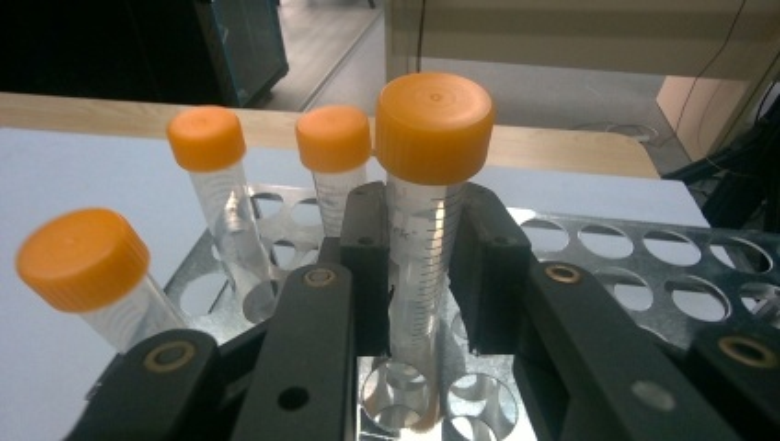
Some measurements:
Is the orange screw cap at (435,105) too wide to fit between the fingers when they open to 7mm? Answer yes or no.

Yes.

camera-relative depth of the orange screw cap at (435,105) versus the orange-capped tube at (332,129): closer or farther?

Closer.

